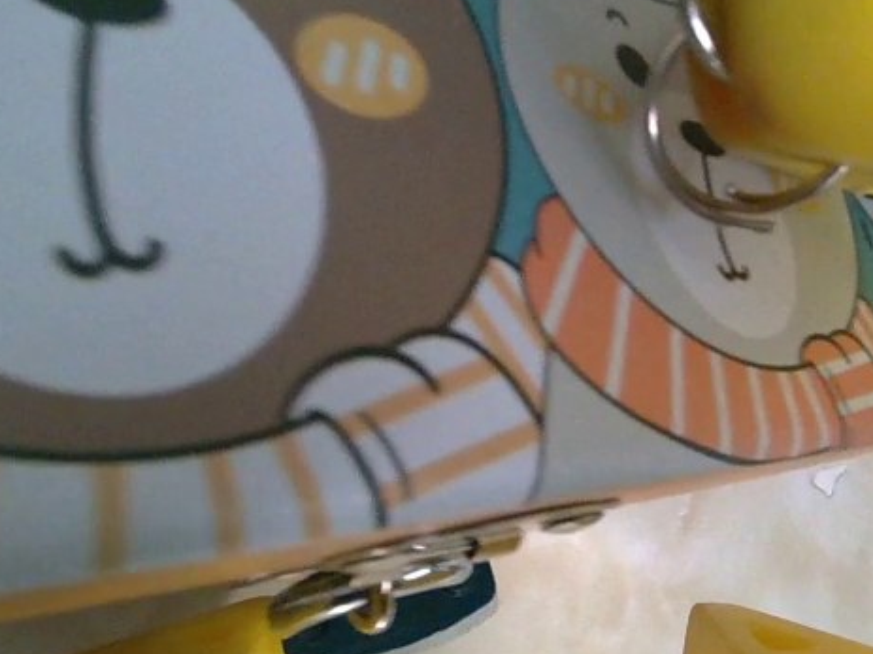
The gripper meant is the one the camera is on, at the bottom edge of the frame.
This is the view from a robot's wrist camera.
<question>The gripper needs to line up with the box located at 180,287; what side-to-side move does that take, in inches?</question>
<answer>0.6 left</answer>
